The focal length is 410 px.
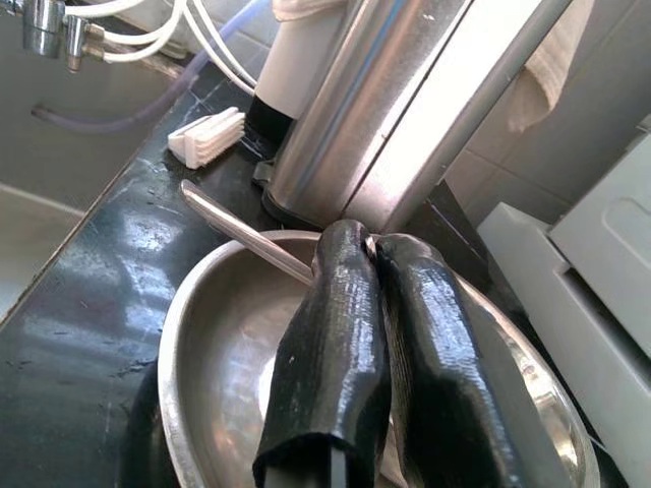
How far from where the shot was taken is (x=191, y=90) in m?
0.390

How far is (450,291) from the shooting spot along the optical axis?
0.219 ft

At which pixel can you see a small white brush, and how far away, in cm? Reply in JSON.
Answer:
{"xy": [206, 136], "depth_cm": 29.1}

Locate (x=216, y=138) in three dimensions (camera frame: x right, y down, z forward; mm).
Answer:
(-82, -74, 304)

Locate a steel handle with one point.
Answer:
(244,231)

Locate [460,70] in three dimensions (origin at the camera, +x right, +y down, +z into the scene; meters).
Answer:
(0.081, -0.099, 0.240)

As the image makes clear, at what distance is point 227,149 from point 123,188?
4.29 inches

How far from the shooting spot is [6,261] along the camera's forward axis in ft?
1.394

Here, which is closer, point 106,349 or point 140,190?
point 106,349

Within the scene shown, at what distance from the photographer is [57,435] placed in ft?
0.428

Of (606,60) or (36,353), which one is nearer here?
(36,353)

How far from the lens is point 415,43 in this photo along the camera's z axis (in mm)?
233

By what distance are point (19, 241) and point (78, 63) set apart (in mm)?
248

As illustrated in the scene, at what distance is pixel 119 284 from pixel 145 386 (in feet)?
0.178

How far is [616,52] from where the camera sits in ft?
1.661

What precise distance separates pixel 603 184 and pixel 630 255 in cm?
8.9

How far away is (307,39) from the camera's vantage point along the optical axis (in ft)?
1.088

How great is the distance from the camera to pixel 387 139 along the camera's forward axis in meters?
0.263

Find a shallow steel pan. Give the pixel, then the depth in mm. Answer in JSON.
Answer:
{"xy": [219, 357], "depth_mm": 170}
